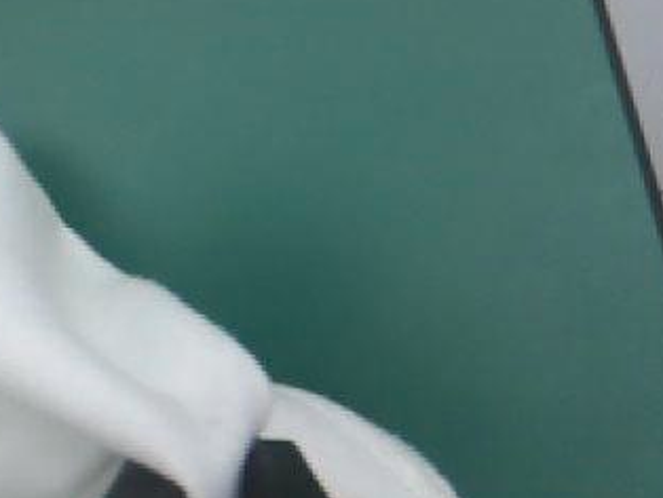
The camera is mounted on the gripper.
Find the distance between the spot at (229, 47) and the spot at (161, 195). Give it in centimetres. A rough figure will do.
In the real scene, the spot at (229, 47) and the spot at (161, 195) are separated by 3 cm, point to point.
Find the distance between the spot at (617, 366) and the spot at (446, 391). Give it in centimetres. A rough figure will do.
In the real scene, the spot at (617, 366) and the spot at (446, 391) are separated by 3 cm, point to point.
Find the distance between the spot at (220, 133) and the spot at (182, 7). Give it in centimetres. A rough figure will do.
In the real scene, the spot at (220, 133) and the spot at (182, 7) are separated by 3 cm, point to point.
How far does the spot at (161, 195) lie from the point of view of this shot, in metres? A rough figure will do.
The camera sees the spot at (161, 195) at a depth of 0.21 m.
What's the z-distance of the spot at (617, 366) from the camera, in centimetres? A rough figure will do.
The range from the camera to the spot at (617, 366) is 21 cm.
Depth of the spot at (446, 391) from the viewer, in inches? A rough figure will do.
In camera coordinates, the spot at (446, 391) has a depth of 8 in.
